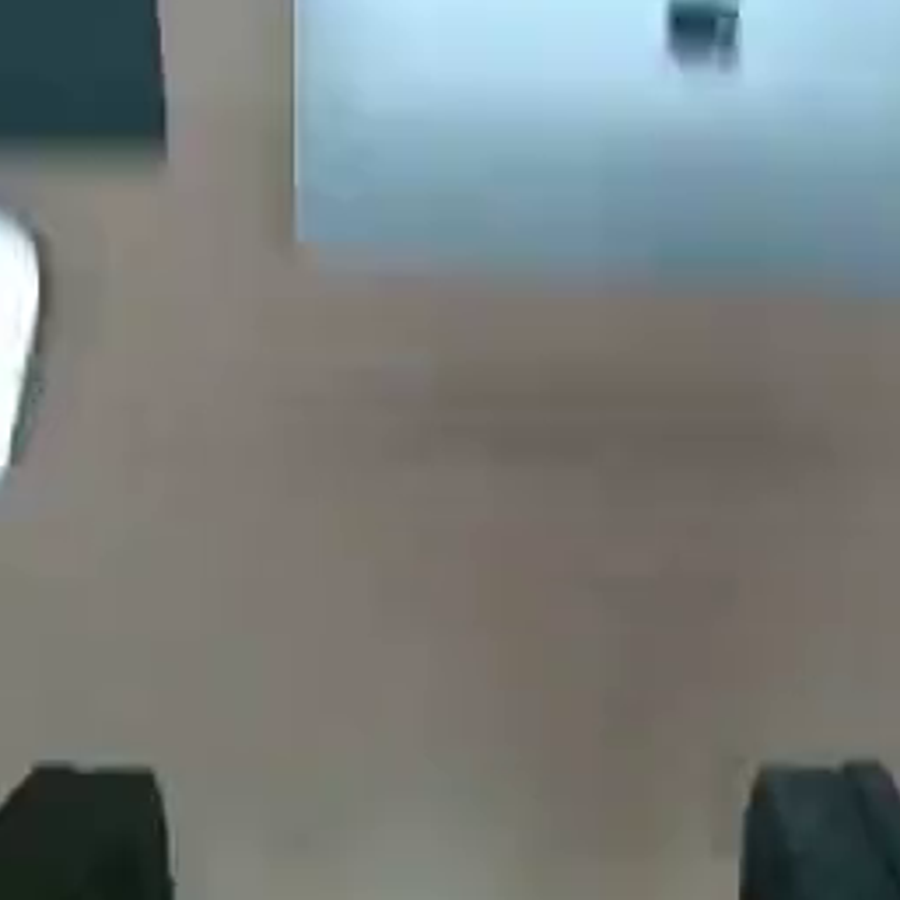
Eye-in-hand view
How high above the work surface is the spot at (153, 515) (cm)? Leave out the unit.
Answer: 0.0
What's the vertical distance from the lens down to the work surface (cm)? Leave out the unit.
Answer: 52.7
